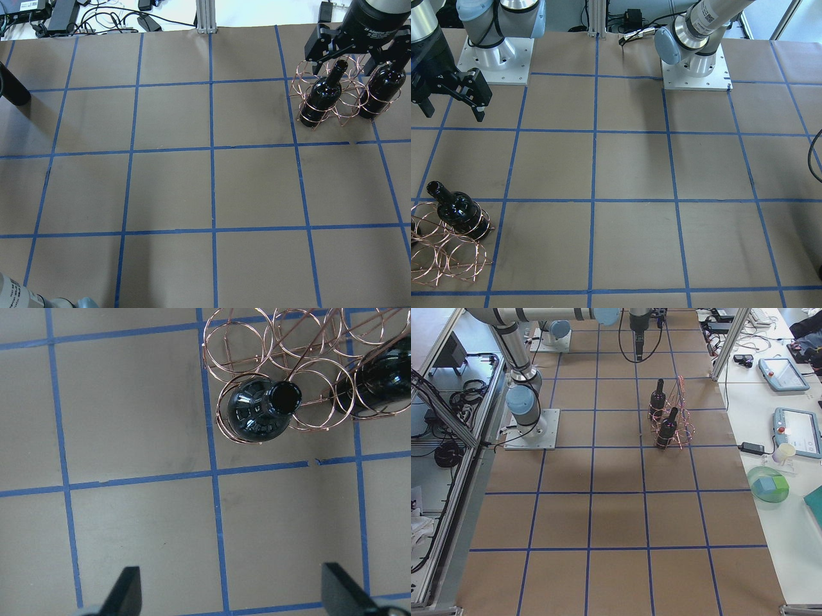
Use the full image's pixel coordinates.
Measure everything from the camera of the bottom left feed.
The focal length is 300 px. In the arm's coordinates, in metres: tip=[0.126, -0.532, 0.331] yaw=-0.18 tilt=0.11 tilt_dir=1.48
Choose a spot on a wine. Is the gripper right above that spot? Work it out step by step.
Wine: pixel (253, 417)
Spot straight below the gripper: (216, 499)
Gap right in the picture: about 0.035 m
Gap up in the picture: about 0.105 m
Picture right, in the arm's axes = (cos(yaw), sin(yaw)) = (cos(-0.18), sin(-0.18)) = (0.984, -0.179)
Picture up, in the arm's axes = (-sin(yaw), cos(yaw)) = (0.179, 0.984)
Move = gap right * picture right + gap up * picture up = 0.035 * (0.984, -0.179) + 0.105 * (0.179, 0.984) = (0.053, 0.097) m
Target = tip + move = (0.126, -0.532) + (0.053, 0.097) = (0.179, -0.435) m
Distance to move = sqrt(0.053^2 + 0.097^2) = 0.111 m
Lined up (within 0.02 m)? 0.111 >= 0.02, so no
